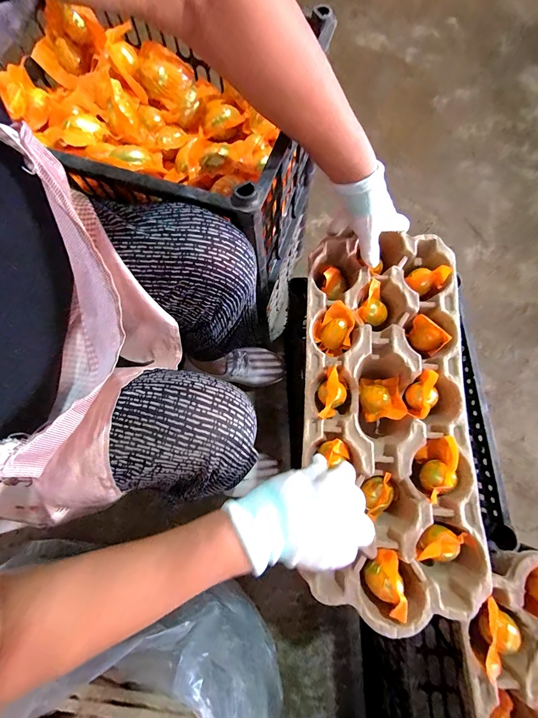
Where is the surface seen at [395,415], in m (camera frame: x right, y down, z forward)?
(0.178, 0.080, 0.429)

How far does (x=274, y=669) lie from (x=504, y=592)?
0.368m

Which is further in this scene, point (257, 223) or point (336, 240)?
point (336, 240)

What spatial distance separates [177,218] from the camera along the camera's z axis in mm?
308

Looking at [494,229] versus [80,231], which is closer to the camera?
[80,231]

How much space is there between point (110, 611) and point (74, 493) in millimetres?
100

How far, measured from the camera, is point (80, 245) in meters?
0.227

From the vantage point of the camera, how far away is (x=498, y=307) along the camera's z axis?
0.801 m

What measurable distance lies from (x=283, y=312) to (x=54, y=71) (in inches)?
23.36

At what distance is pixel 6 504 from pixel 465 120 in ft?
5.011

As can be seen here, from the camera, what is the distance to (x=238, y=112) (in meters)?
0.435

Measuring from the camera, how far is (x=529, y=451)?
27.57 inches

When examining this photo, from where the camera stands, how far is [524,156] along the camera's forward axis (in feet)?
3.127

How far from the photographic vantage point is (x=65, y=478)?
0.886 ft

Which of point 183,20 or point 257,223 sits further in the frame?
point 257,223

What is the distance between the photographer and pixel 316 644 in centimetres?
62.8

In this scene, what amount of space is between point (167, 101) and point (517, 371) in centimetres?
92.9

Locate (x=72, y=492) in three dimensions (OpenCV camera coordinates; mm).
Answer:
(-177, 121, 277)

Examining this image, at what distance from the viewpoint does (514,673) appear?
336 mm

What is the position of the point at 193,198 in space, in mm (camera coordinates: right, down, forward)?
(-79, -167, 317)

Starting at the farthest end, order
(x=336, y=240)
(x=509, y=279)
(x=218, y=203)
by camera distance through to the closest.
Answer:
(x=509, y=279)
(x=336, y=240)
(x=218, y=203)

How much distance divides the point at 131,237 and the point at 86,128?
23.1 centimetres

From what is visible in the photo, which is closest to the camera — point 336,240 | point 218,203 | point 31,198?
point 31,198
